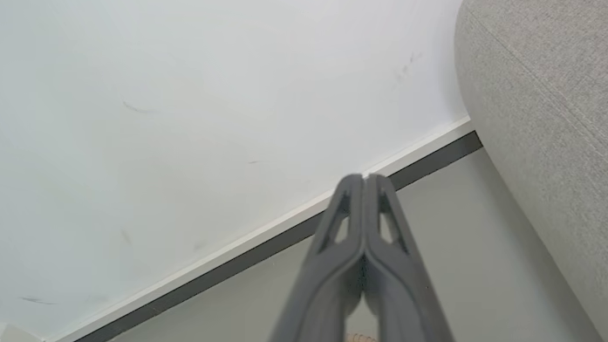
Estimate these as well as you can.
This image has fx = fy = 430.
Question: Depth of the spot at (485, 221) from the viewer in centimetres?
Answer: 60.6 cm

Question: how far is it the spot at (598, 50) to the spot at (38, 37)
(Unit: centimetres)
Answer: 63.3 cm

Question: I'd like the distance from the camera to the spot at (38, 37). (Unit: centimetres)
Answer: 58.4 cm

